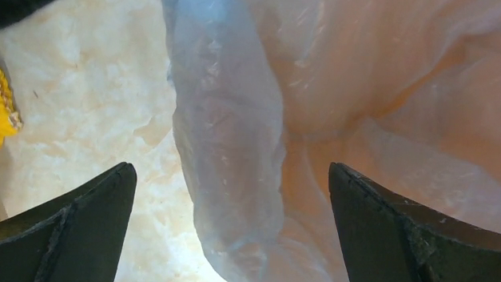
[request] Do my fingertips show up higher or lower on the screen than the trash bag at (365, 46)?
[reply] lower
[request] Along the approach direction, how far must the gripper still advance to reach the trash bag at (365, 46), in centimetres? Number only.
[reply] 15.3
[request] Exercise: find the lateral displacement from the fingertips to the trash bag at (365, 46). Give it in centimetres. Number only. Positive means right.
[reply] 11.1
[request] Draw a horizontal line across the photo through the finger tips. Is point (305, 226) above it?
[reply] no
